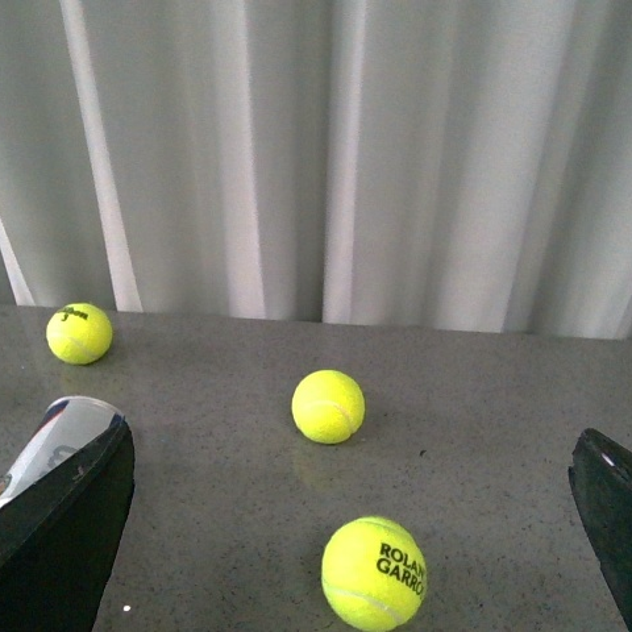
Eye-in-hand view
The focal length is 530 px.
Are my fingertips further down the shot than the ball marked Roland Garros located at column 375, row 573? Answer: No.
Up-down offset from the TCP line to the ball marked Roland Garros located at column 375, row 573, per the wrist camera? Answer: The end-effector-frame vertical offset from the gripper line to the ball marked Roland Garros located at column 375, row 573 comes out to 20.8 cm down.
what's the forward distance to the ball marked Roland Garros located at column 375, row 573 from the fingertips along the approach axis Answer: The along-axis distance from the fingertips to the ball marked Roland Garros located at column 375, row 573 works out to 11.4 cm.
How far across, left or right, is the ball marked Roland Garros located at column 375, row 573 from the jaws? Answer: Seen from the wrist camera, the ball marked Roland Garros located at column 375, row 573 is offset from the fingertips by 3.5 cm to the right.
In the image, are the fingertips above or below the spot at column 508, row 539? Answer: The fingertips appear above the spot at column 508, row 539 in the image.
